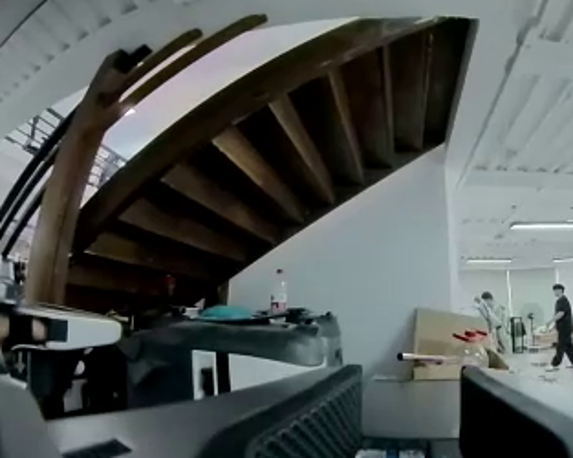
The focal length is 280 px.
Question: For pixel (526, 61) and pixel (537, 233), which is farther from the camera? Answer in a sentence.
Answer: Of pixel (526, 61) and pixel (537, 233), the more remote from the camera is pixel (537, 233).

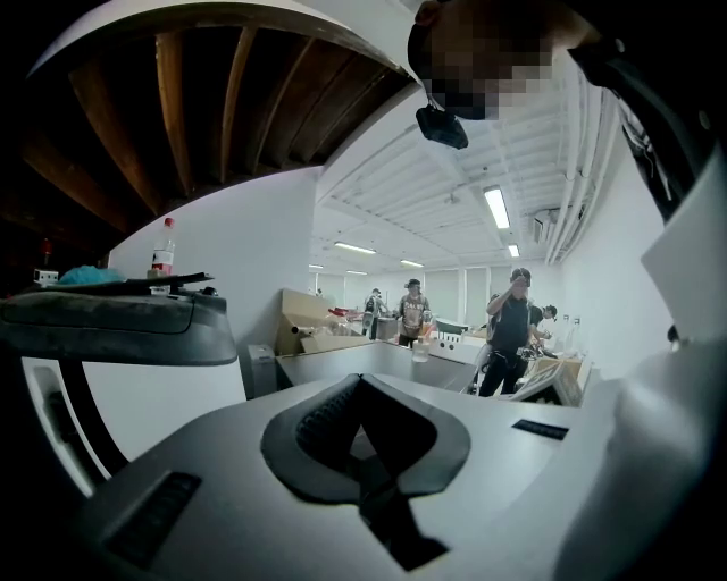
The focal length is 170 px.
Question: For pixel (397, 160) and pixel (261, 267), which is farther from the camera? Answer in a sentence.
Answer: Of pixel (397, 160) and pixel (261, 267), the more remote from the camera is pixel (397, 160).

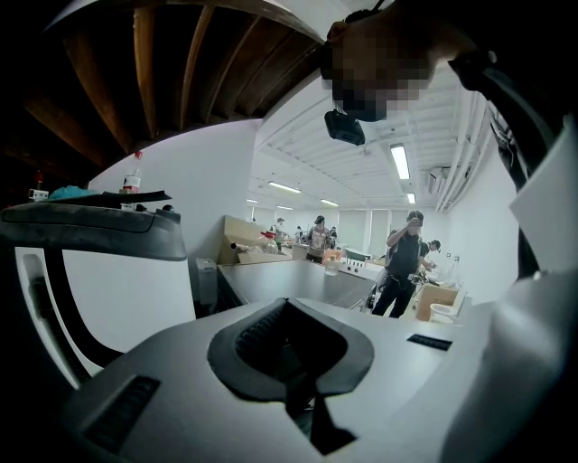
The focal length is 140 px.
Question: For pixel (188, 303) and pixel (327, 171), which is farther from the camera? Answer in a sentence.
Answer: Of pixel (188, 303) and pixel (327, 171), the more remote from the camera is pixel (327, 171).

